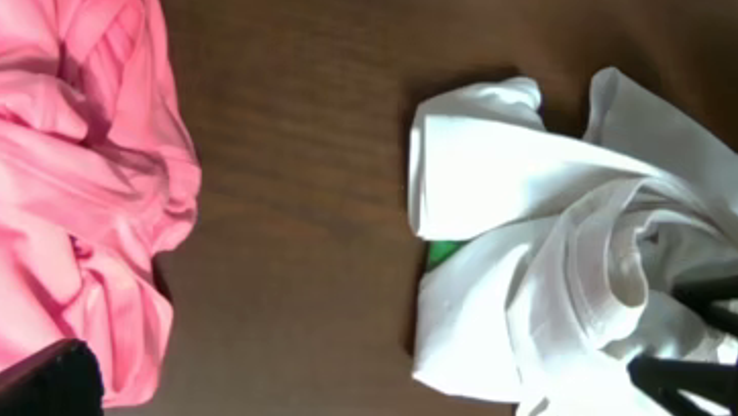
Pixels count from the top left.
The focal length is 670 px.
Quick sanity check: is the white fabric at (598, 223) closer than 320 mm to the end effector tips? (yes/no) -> yes
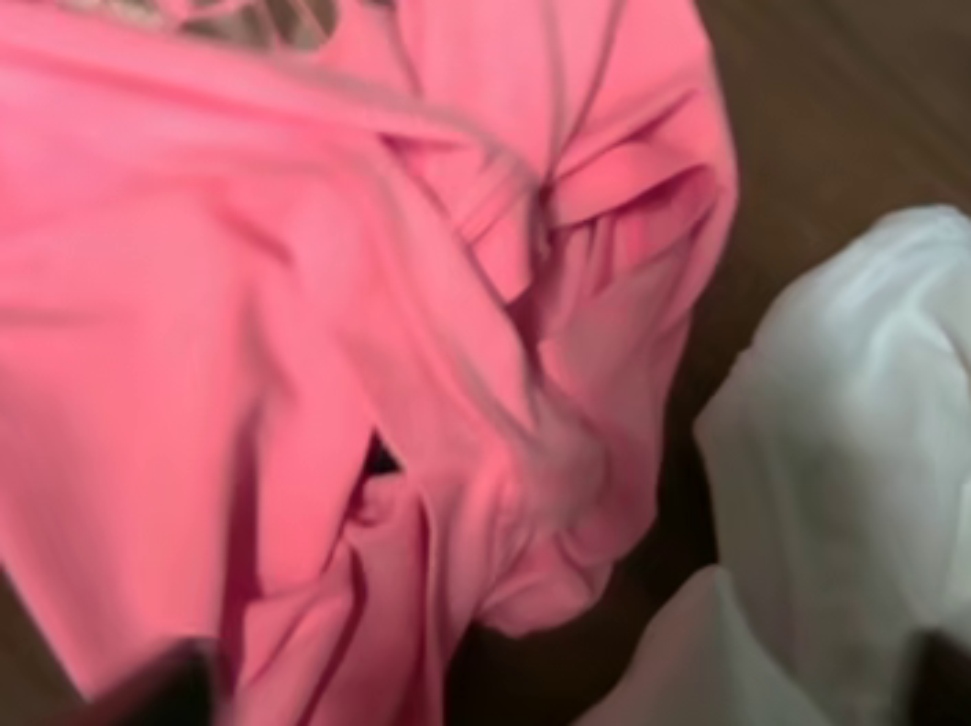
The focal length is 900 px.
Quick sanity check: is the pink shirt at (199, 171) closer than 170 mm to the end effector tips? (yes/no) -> yes
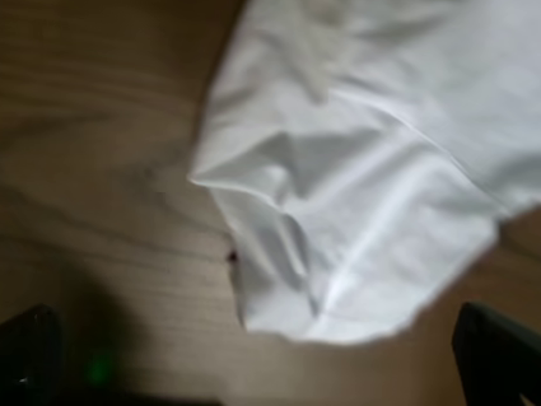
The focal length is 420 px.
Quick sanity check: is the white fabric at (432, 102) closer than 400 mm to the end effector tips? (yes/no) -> yes
